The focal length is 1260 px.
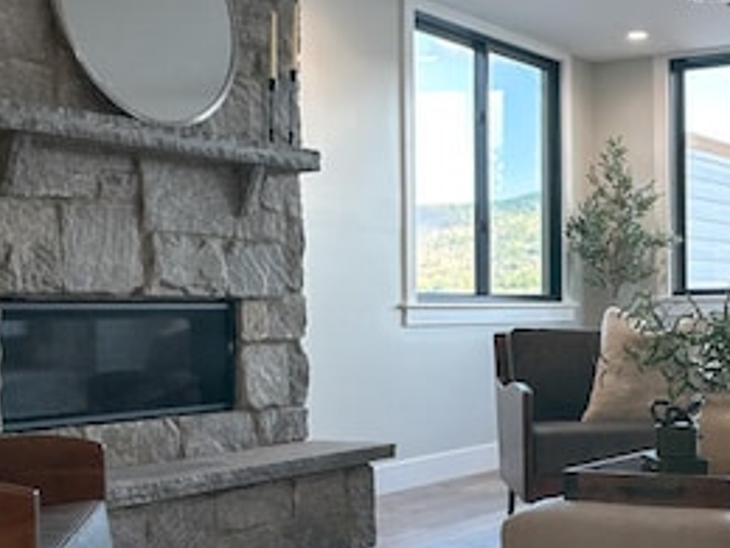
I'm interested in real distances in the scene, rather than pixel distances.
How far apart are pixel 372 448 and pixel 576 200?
3.87m

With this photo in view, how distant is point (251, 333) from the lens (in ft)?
15.5

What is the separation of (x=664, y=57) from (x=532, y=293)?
5.94 ft

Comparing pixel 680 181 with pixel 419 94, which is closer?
pixel 419 94

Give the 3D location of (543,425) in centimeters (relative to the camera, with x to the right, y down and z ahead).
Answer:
(70, 60, 490)

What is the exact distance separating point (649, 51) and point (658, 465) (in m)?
5.39

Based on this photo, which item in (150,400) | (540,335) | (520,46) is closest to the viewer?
(150,400)

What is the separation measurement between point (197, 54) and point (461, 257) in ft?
9.14

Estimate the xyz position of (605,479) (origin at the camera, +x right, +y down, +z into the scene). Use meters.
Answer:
(0.56, 0.48, 2.89)

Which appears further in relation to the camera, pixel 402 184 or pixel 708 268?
pixel 708 268

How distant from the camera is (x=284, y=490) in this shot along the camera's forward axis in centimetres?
434

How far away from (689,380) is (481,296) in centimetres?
409

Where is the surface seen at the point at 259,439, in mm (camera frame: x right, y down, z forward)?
(-382, 616, 4736)

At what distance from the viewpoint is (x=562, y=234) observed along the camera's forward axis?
8012 mm

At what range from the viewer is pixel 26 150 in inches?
156

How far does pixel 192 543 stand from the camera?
13.0ft

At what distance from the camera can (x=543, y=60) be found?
7884 mm

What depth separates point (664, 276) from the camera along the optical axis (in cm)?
805

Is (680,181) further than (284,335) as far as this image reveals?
Yes

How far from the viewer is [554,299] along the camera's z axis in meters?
7.87

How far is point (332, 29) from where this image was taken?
603cm

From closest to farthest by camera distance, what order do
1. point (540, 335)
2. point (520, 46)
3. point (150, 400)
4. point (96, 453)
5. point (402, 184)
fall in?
point (96, 453) < point (150, 400) < point (540, 335) < point (402, 184) < point (520, 46)

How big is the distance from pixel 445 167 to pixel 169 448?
117 inches
